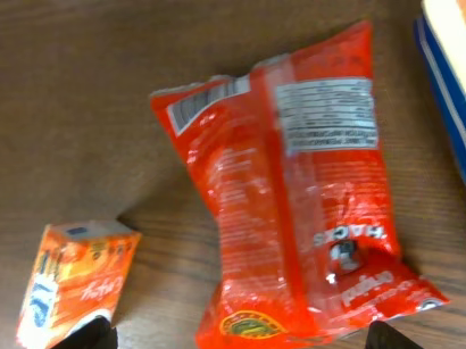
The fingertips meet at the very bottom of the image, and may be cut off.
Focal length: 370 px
the red snack packet located at (272, 130) ahead of fingertips along the gripper's pointing direction (millimeters) ... 78
the orange packet located at (83, 262) ahead of fingertips along the gripper's pointing direction (millimeters) ... 92
fingertip-to-orange packet located at (83, 262) lateral offset (millimeters; count left as positive) ... 82
the red snack packet located at (272, 130) L/R of the gripper ... right
wrist image vertical delta from the gripper axis to the red snack packet located at (272, 130) (millimeters; count up as positive) ... 36
